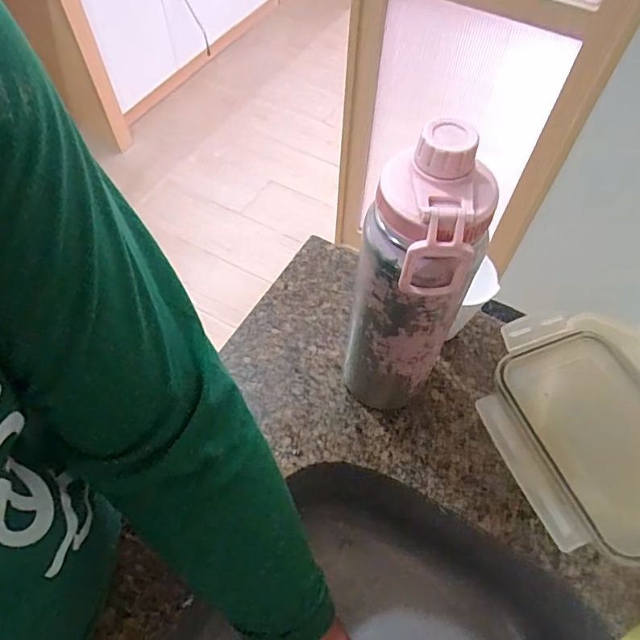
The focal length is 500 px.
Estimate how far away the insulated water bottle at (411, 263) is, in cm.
35.5
